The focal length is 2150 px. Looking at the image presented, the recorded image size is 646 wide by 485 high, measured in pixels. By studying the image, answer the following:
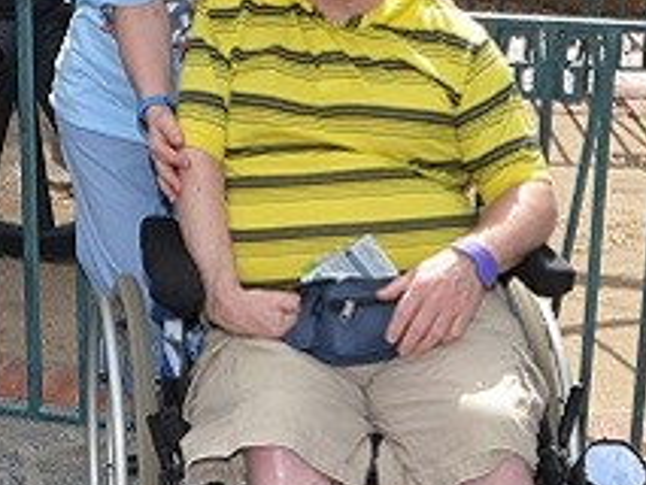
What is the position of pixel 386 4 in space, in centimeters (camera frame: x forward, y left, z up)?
(342, -10, 38)

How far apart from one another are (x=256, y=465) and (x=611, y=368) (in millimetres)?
2311

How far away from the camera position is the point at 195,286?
3277 millimetres

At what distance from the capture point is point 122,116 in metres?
3.79

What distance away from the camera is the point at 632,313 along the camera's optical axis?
572 centimetres

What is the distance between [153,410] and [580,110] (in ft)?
15.1

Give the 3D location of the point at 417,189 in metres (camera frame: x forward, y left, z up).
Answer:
(3.43, -0.15, 0.08)

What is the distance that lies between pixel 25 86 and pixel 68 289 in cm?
147

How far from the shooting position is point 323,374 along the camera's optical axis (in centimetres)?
329

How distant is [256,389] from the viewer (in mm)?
3220

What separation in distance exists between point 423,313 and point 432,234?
210mm

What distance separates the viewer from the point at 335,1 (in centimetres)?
339

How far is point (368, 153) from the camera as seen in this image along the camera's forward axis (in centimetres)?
342

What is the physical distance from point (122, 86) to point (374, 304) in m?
0.73

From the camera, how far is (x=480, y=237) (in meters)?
3.34

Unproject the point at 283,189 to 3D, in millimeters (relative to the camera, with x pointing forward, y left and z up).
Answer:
(3399, 62, 84)

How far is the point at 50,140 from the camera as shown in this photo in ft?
22.9

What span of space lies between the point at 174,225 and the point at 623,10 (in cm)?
527
